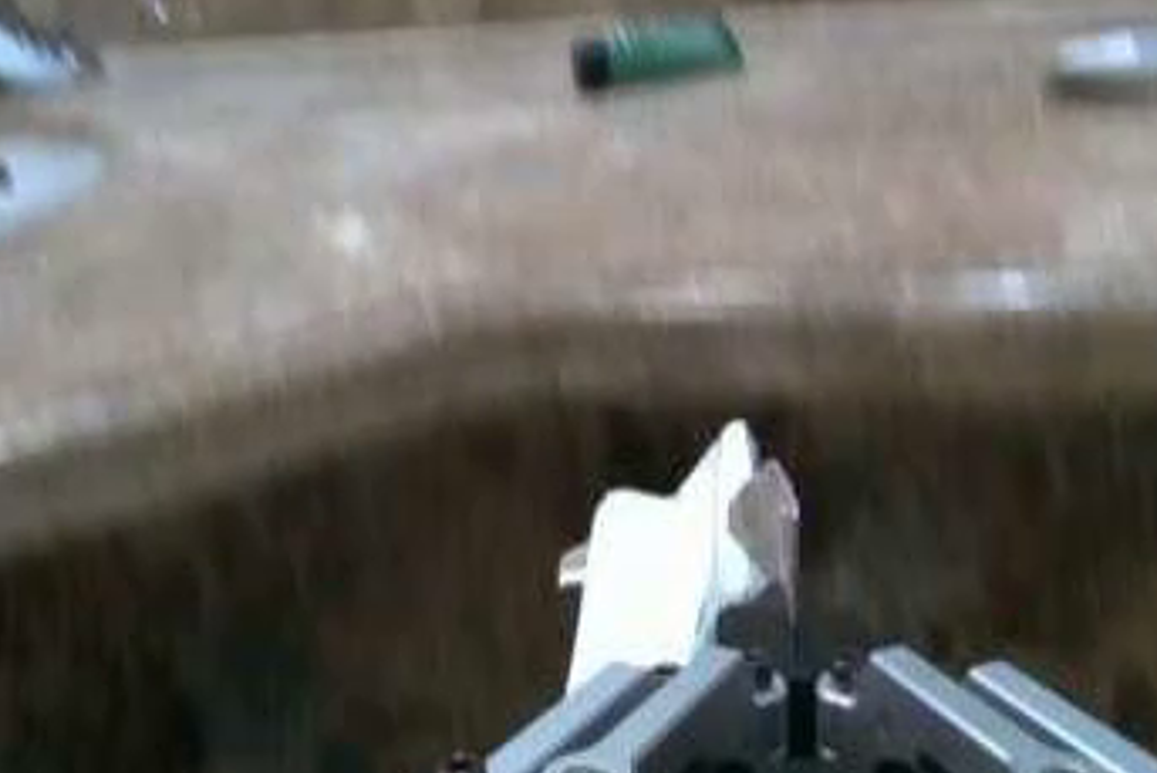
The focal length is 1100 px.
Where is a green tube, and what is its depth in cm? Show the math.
Position in the image: (696, 45)
Edges: (575, 63), (735, 37)
Apparent span = sqrt((735 - 575)^2 + (63 - 37)^2) = 162 px
Physical span ≈ 9.7 cm
Distance = focal length * physical span / apparent span = 1100 * 9.7 / 162 = 65.9 cm
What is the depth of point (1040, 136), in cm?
51.0
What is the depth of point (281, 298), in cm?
43.4
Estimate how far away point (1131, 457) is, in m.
0.423
